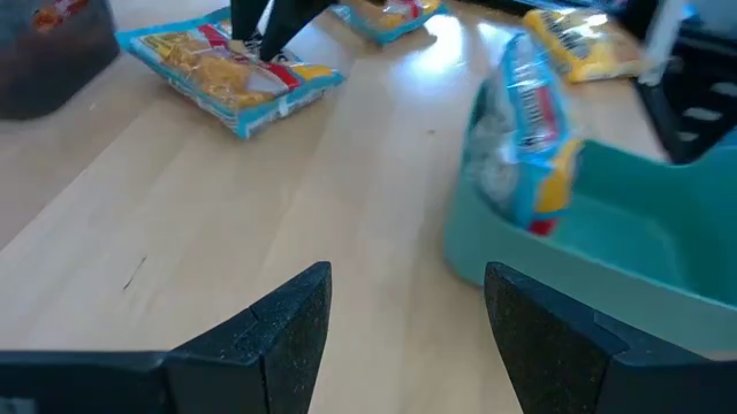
fingertip offset to the similar packet at (x=532, y=128) (cm): right 6.8; up 3.1; forward 8.7
